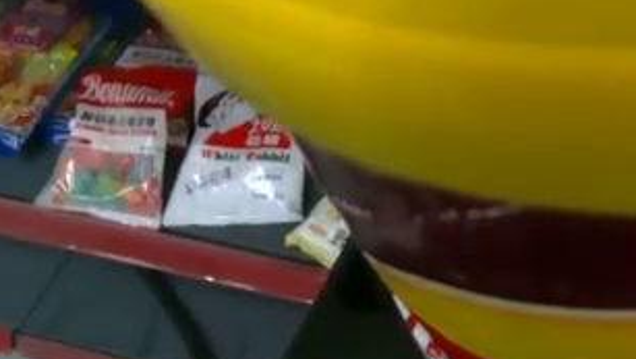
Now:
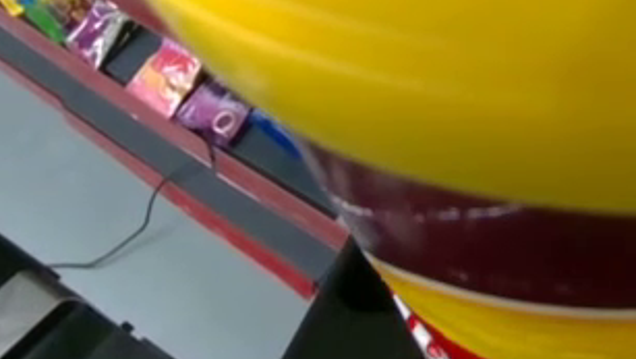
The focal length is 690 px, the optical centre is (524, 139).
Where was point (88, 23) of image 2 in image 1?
out of view
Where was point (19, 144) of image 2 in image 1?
out of view
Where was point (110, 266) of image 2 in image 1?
out of view
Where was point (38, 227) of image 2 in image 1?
out of view
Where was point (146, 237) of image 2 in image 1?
out of view
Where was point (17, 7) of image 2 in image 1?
out of view
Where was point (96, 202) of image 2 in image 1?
out of view
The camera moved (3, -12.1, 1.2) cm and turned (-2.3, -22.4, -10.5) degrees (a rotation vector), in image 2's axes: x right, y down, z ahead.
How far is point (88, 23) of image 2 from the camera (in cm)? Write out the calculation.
Same point in image 1: out of view, so can't triangulate
Depth by eye: about 101.3 cm
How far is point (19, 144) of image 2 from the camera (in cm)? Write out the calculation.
Same point in image 1: out of view, so can't triangulate
Depth by eye: about 146.7 cm
